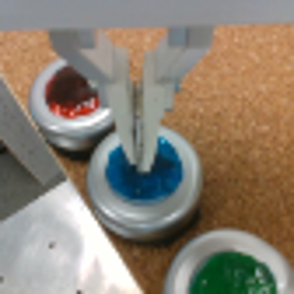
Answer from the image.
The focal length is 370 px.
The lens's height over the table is 0.231m.
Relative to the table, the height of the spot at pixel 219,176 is 0.000m.
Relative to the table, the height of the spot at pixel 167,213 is 0.038m.
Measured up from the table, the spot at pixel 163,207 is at 0.039m.
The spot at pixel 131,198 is 0.044m above the table.
